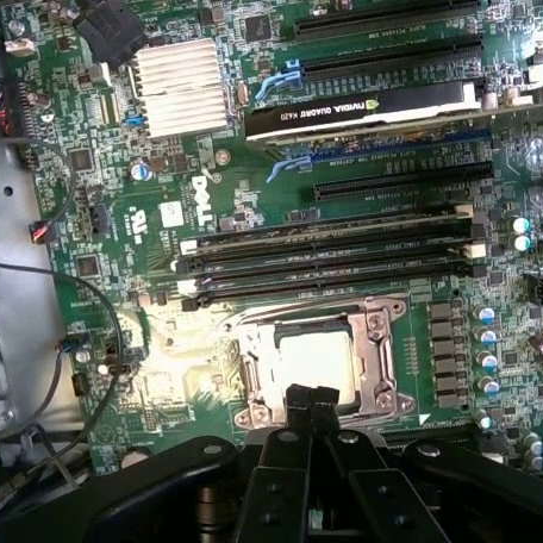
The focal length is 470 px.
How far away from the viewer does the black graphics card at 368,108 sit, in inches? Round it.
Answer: Close to 7 inches.
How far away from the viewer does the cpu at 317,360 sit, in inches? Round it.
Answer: Close to 10 inches.
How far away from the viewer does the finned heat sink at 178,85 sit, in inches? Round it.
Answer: Close to 9 inches.
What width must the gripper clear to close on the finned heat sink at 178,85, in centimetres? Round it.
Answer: 4 centimetres
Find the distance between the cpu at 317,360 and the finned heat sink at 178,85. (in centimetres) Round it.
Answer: The distance is about 16 centimetres.
